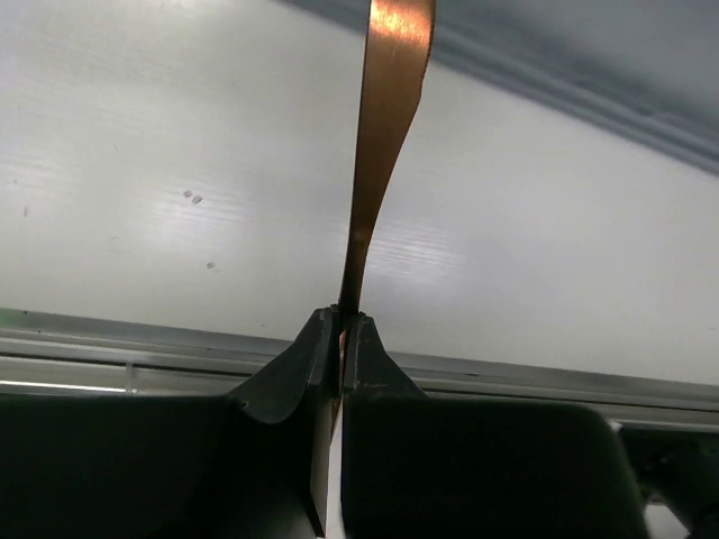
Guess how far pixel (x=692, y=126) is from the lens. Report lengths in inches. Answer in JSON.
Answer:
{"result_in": 10.5}
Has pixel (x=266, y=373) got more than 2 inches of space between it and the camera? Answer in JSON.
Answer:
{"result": true}
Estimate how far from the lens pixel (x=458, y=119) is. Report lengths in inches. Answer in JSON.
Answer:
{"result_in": 9.3}
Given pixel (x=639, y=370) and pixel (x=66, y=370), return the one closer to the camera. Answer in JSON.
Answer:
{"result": "pixel (x=66, y=370)"}
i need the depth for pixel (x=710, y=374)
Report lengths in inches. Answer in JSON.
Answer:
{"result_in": 16.1}
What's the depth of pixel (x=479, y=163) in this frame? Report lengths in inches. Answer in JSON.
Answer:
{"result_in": 9.9}
